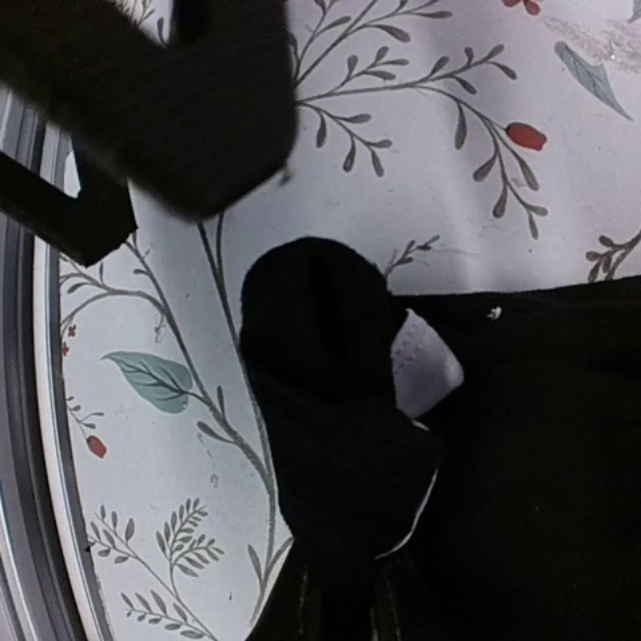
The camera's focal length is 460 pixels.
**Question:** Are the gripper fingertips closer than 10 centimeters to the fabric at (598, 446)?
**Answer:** yes

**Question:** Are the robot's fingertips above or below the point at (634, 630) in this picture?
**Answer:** above

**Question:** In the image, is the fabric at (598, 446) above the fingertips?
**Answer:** yes

